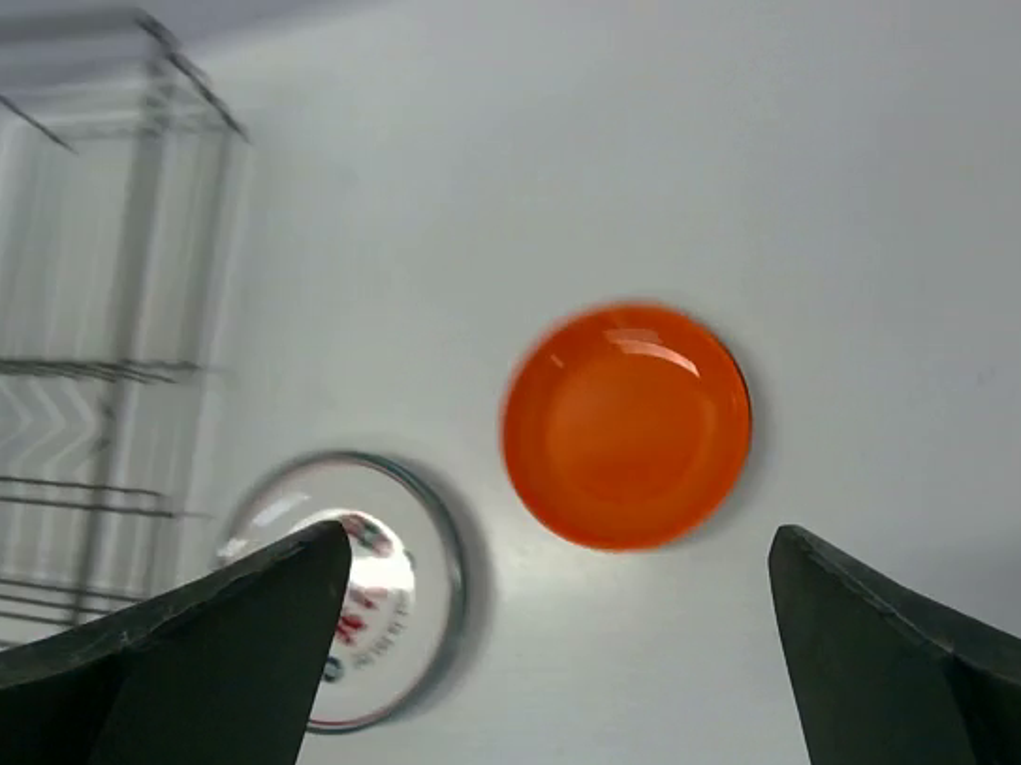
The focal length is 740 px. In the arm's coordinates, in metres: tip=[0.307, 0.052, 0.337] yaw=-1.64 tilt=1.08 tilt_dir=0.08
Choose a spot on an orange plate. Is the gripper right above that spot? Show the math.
Orange plate: at (625, 427)
Where the gripper would land: (717, 573)
Gap right in the image ≈ -0.053 m
Gap up in the image ≈ 0.090 m
Image right, in the arm's axes = (cos(yaw), sin(yaw)) = (cos(-1.64), sin(-1.64)) = (-0.069, -0.998)
Image up, in the arm's axes = (-sin(yaw), cos(yaw)) = (0.998, -0.069)
Move = gap right * image right + gap up * image up = -0.053 * (-0.069, -0.998) + 0.090 * (0.998, -0.069) = (0.093, 0.047) m
New position = tip + move = (0.307, 0.052) + (0.093, 0.047) = (0.400, 0.099) m
Distance to move = sqrt(0.093^2 + 0.047^2) = 0.104 m
Lined up (within 0.02 m)? 0.104 >= 0.02, so no
